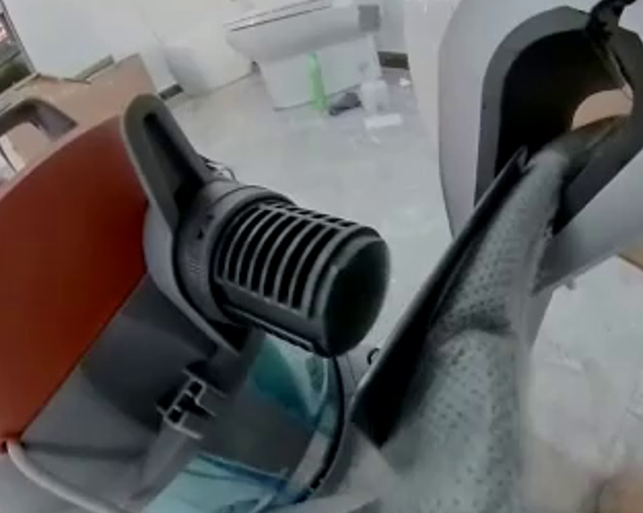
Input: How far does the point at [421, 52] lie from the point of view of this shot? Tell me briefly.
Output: Estimated at 68.2 cm.
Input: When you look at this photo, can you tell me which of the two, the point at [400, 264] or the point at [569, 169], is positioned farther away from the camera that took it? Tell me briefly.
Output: That would be the point at [400, 264].
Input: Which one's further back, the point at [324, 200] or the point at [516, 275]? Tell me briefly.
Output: The more distant is the point at [324, 200].
